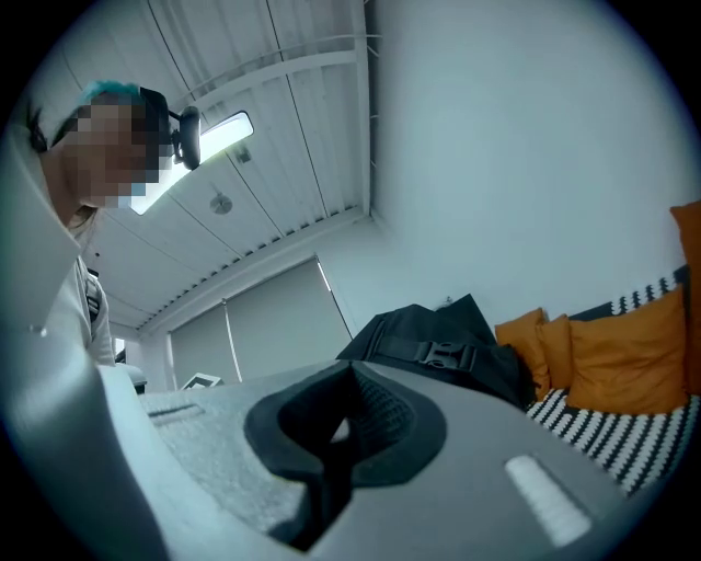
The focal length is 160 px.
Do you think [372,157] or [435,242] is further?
[372,157]

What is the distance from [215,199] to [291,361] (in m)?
2.181

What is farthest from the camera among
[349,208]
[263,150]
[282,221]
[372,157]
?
[349,208]

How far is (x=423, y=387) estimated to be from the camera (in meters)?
0.070

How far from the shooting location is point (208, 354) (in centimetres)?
226.1

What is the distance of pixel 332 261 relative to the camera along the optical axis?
248.5cm

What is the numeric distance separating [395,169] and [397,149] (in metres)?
0.231

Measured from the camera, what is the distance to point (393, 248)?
2.446 metres

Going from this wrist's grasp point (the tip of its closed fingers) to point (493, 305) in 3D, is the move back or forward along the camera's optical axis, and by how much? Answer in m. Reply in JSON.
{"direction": "forward", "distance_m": 1.010}

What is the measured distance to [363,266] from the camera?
94.01 inches

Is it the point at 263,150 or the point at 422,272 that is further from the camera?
the point at 422,272

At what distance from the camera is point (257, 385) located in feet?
0.223

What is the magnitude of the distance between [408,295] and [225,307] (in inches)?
121.05

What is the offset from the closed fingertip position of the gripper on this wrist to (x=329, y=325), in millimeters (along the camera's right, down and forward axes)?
(-308, 596, 2175)

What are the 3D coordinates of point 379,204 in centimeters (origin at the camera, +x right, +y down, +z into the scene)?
(43.5, -117.5, 242.2)

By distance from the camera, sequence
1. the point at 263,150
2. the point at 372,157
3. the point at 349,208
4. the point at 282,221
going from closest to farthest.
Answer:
1. the point at 263,150
2. the point at 372,157
3. the point at 282,221
4. the point at 349,208

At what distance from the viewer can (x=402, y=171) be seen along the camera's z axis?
155.0 cm

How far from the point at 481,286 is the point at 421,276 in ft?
3.200

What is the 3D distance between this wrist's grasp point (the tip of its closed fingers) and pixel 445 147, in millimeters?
1502

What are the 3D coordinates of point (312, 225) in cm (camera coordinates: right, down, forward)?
(-64.9, -92.0, 266.3)

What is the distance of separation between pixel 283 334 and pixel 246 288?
1077 mm

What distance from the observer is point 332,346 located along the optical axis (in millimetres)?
2177

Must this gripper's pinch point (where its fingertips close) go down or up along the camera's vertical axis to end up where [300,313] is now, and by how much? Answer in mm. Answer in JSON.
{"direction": "down", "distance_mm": 453}

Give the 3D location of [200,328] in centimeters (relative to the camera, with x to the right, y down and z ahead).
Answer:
(-286.3, 91.6, 245.2)

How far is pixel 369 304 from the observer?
2168mm

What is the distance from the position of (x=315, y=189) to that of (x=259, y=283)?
1782 millimetres
